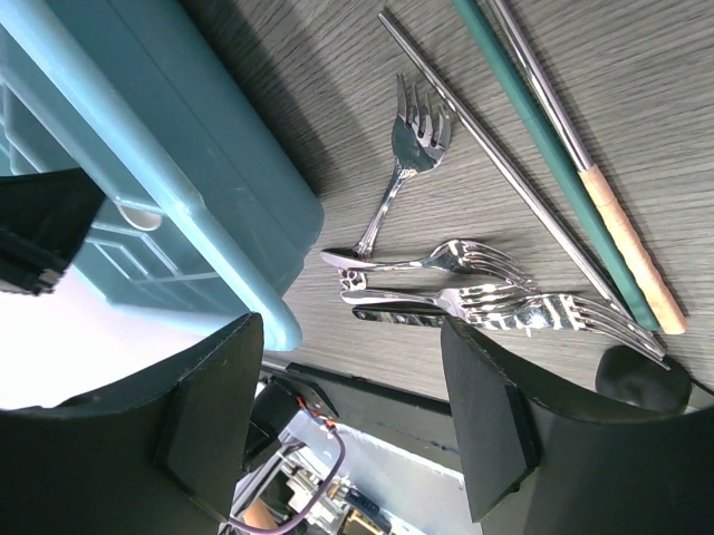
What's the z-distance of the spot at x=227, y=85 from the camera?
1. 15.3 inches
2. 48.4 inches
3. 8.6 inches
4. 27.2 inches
3
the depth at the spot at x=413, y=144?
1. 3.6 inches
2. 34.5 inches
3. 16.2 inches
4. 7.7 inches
4
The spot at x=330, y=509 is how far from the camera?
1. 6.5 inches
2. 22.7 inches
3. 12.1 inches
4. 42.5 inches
4
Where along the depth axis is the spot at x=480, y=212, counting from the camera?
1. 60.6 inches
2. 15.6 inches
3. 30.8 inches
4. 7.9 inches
4
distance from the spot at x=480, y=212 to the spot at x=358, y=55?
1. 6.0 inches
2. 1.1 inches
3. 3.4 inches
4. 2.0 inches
3
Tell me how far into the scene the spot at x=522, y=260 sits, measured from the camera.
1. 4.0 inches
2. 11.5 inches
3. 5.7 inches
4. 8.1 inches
4
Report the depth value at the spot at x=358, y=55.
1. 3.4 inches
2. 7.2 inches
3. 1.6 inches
2
